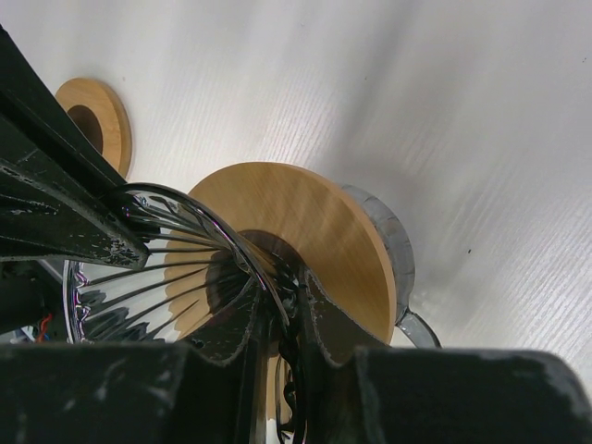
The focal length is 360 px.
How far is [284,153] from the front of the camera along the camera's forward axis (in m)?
0.267

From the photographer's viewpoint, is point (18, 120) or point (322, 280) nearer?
point (18, 120)

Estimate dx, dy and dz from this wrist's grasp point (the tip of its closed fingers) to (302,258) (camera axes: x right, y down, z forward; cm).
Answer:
(0.6, -0.6, 0.2)

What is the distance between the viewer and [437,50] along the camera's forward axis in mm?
210

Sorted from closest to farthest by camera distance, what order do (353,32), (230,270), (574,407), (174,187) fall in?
(574,407) → (230,270) → (353,32) → (174,187)

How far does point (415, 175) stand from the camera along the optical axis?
22.6 centimetres

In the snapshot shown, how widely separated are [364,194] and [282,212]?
0.102 meters

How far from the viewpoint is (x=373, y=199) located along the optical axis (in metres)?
0.238

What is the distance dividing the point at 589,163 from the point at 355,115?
13.1cm

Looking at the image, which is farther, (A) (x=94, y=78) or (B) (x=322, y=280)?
(A) (x=94, y=78)

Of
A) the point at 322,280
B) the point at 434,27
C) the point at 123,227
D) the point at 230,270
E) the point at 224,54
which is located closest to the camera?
the point at 123,227

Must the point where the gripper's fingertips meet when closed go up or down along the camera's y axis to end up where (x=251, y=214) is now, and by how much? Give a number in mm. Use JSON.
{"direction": "up", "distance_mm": 25}

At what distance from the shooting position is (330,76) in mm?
242

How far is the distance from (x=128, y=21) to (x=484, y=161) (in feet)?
1.045

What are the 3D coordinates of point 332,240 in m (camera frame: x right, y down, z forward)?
(0.015, 0.006, 0.145)

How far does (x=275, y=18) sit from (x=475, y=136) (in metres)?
0.159

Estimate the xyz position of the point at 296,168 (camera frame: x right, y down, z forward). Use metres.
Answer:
(0.000, -0.023, 0.151)

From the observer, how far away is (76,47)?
0.360 metres

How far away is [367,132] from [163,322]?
0.545ft

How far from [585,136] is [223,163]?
9.24 inches

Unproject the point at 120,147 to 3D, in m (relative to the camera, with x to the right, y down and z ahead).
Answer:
(-0.162, -0.072, 0.334)

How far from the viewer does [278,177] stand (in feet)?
0.502

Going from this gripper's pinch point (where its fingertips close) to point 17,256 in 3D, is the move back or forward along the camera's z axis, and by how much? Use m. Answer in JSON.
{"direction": "back", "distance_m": 0.030}

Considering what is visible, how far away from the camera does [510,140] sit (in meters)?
0.200

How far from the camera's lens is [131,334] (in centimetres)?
16.4

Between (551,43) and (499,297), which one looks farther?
(499,297)

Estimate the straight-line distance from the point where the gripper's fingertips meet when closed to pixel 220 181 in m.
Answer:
0.053
